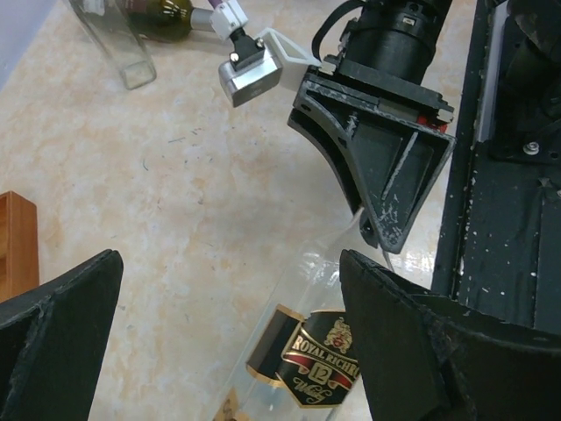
Should the TCP slide left or right to align with the bottle located at (295,372)? Return JSON.
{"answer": "right"}

What is the depth value of the bottle located at (295,372)? [centimeters] Return JSON.
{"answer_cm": 23.4}

